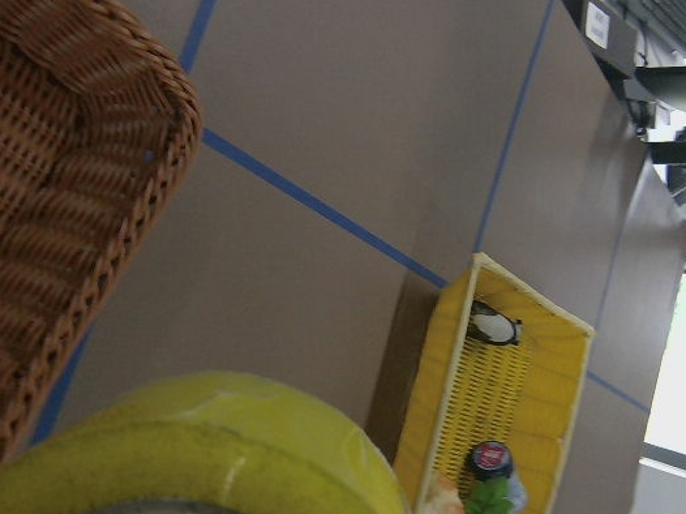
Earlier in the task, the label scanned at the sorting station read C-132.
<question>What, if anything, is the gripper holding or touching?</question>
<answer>A smooth, curved yellow-green object fills the near foreground, but it is not clear whether the gripper is holding or touching it.</answer>
<question>Report the depth value at the basket at pixel [35, 221]. Give it in cm. Answer in JSON.</question>
<answer>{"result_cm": 32.5}</answer>
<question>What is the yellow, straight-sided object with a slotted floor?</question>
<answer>A yellow plastic bin</answer>
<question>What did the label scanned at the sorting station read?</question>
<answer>The label read C-132.</answer>
<question>Has the tape at pixel [204, 468] got more than 8 cm of space between it and the camera? Answer in JSON.</question>
<answer>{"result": true}</answer>
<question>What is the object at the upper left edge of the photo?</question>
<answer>It is a brown wicker basket.</answer>
